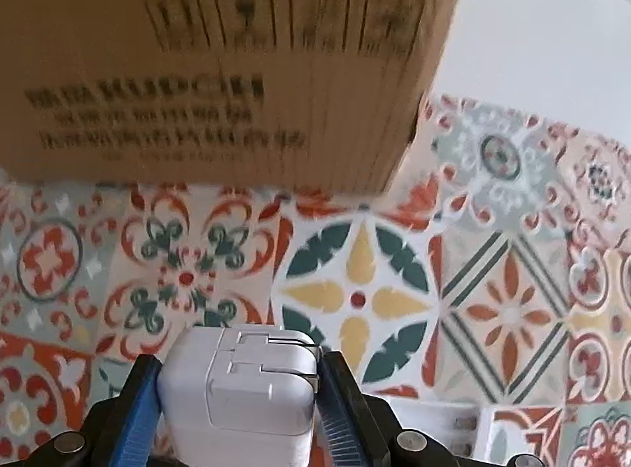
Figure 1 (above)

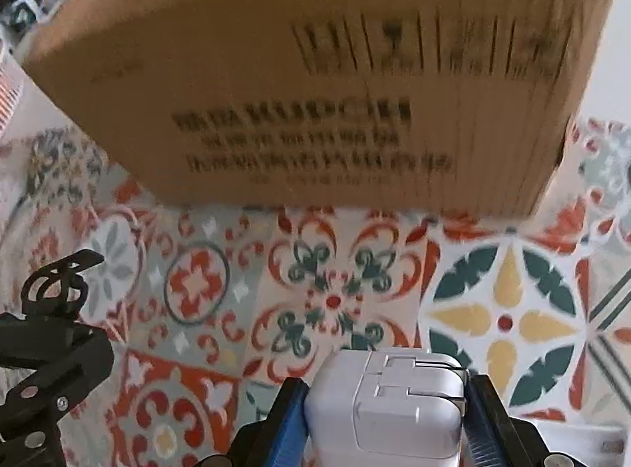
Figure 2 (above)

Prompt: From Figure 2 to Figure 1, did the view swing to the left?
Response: no

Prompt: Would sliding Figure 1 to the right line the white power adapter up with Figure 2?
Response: yes

